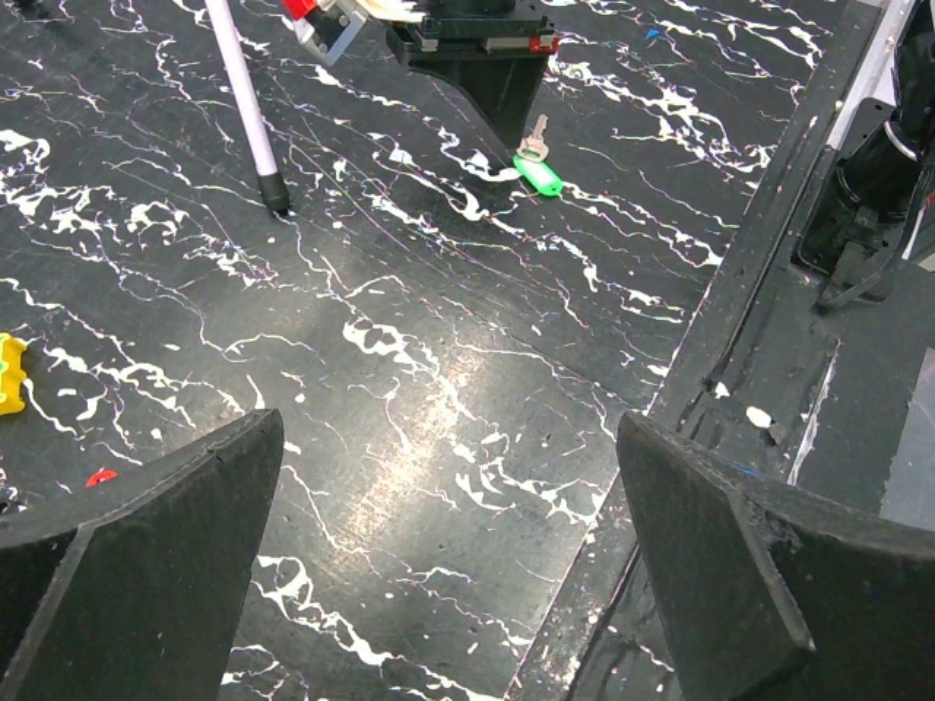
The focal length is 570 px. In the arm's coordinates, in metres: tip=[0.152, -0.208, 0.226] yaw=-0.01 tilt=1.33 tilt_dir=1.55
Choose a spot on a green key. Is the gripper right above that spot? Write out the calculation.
Green key: pixel (541, 175)
Spot straight below the gripper: (436, 542)
Error right in the picture ~ 0.077 m
Error up in the picture ~ 0.272 m
Picture right, in the arm's axes = (cos(yaw), sin(yaw)) = (cos(-0.01), sin(-0.01)) = (1.000, -0.010)
Picture up, in the arm's axes = (-sin(yaw), cos(yaw)) = (0.010, 1.000)
Move = error right * picture right + error up * picture up = 0.077 * (1.000, -0.010) + 0.272 * (0.010, 1.000) = (0.080, 0.271) m
Target = tip + move = (0.152, -0.208) + (0.080, 0.271) = (0.232, 0.063) m
Distance to move = sqrt(0.080**2 + 0.271**2) = 0.283 m
Lined up (within 0.02 m)? 0.283 >= 0.02, so no
